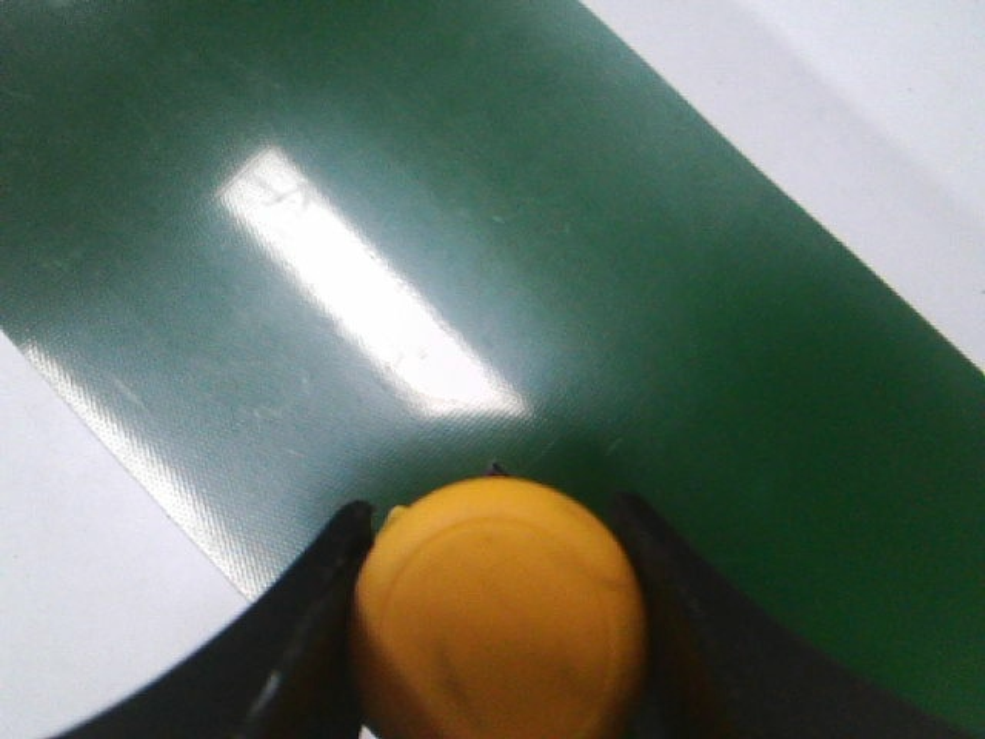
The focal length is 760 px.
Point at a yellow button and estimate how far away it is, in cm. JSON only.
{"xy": [500, 624], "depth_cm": 8.9}
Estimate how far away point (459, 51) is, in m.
0.185
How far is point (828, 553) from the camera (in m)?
0.165
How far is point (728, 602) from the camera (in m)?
0.083
